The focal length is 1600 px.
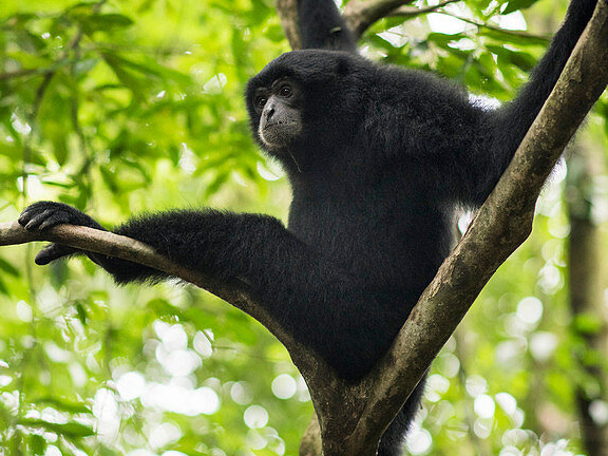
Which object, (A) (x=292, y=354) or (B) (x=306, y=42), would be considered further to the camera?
(B) (x=306, y=42)

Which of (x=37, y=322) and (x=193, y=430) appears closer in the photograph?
(x=37, y=322)

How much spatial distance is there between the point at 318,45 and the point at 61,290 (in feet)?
13.9

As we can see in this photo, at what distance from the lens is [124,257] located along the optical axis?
6871 mm

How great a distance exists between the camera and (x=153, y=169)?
1364 cm

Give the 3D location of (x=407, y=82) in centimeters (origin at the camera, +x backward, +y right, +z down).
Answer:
(-818, 53, -74)

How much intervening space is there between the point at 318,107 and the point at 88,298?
2453 mm

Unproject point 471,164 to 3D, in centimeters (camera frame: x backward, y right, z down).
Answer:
(-746, 77, -30)

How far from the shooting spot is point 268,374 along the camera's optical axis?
22.8m

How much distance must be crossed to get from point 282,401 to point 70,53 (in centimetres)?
1328

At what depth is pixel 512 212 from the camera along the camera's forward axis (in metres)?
5.71

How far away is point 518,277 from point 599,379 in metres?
10.7

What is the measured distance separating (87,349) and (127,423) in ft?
2.73

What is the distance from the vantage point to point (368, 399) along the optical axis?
6.65 metres

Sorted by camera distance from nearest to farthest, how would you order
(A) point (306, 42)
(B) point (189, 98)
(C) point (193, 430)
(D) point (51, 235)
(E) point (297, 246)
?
(D) point (51, 235), (E) point (297, 246), (A) point (306, 42), (B) point (189, 98), (C) point (193, 430)

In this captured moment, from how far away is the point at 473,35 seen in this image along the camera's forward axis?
1033cm

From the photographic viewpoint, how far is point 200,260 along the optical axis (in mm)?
7347

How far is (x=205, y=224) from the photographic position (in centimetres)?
760

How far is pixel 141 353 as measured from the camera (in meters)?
20.3

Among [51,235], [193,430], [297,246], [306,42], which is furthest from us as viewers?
[193,430]

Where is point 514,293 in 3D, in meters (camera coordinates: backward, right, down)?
(-26.50, 3.45, 1.08)

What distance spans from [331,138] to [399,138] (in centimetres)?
133
